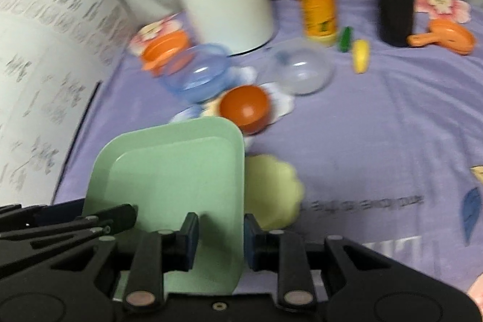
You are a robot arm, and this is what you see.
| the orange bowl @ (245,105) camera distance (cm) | 33.3 |
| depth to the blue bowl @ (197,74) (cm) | 43.1 |
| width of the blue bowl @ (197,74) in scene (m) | 0.098 |
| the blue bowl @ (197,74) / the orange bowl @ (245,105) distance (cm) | 13.9 |
